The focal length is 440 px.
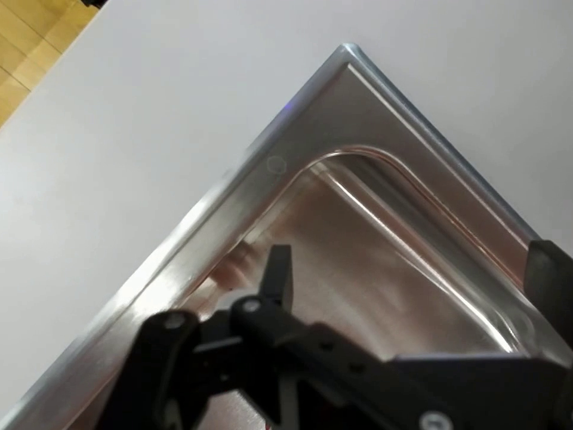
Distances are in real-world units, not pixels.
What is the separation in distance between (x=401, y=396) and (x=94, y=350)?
0.254 m

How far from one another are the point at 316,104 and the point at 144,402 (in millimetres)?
212

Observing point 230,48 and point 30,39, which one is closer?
point 230,48

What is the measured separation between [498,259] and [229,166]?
19.2 cm

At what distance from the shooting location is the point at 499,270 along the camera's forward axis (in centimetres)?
29.5

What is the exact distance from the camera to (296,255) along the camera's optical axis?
29.1cm

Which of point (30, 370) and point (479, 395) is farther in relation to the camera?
point (30, 370)

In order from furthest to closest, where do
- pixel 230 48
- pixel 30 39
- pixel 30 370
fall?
1. pixel 30 39
2. pixel 30 370
3. pixel 230 48

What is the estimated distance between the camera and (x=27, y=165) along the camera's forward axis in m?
0.274

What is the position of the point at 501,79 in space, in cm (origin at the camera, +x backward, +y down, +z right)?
(-26.8, -8.7, 13.7)

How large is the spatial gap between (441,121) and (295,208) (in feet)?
0.359

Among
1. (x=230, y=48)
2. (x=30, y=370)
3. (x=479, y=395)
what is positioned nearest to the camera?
(x=479, y=395)

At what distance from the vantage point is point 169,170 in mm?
276

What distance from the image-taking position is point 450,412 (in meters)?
0.070

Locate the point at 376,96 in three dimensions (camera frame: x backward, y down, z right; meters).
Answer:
(-0.264, -0.073, 0.055)

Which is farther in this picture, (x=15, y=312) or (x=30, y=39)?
(x=30, y=39)

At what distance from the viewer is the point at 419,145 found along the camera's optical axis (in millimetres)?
271

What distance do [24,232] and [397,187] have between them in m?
0.233

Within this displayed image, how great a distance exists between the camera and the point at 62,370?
280 mm

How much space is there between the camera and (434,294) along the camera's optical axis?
0.983 feet

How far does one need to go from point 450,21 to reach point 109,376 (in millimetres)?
306

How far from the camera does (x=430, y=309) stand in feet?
0.992

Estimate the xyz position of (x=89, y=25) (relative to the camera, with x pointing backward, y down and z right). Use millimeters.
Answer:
(-258, -106, -110)
